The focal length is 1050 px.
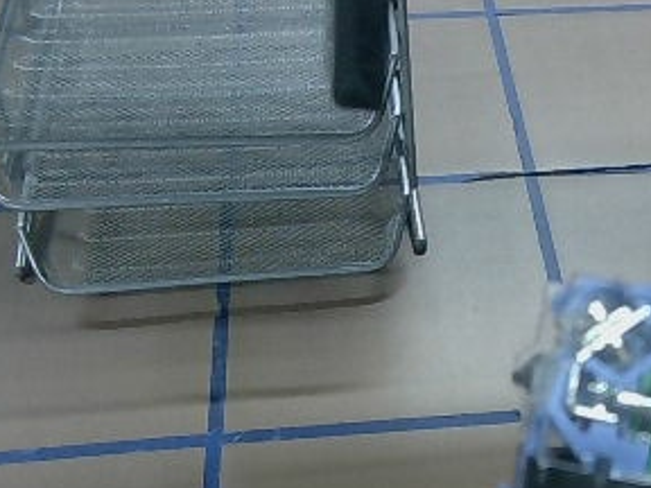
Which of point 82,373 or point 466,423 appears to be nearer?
point 466,423

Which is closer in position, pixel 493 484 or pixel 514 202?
pixel 493 484

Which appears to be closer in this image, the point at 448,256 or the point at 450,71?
the point at 448,256

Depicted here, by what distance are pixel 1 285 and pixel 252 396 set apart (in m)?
0.212

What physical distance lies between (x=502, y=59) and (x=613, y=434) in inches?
34.23

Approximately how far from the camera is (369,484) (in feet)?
2.096

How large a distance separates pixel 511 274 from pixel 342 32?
23.76 inches

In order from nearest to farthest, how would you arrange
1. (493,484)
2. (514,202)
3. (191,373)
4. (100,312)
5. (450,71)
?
(493,484)
(191,373)
(100,312)
(514,202)
(450,71)

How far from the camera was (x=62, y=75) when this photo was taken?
832 mm

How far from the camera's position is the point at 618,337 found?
0.118 m

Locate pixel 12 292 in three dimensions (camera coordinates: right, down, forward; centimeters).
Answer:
(-21.8, 3.6, 78.0)

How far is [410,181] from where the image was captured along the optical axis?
2.376ft

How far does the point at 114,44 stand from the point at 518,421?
0.436 meters

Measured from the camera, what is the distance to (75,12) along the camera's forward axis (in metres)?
0.883

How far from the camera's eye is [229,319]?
747 mm

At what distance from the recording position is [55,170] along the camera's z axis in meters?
0.778

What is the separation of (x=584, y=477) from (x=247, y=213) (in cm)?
70.7

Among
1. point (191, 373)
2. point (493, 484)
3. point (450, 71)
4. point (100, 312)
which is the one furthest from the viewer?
point (450, 71)

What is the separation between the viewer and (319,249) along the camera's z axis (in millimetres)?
781

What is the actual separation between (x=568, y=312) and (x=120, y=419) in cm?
60.0

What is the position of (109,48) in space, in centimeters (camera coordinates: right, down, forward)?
(-16.2, -14.8, 85.4)

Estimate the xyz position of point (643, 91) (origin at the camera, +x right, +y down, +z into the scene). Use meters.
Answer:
(0.279, -0.136, 0.910)

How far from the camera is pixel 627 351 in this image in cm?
11.8
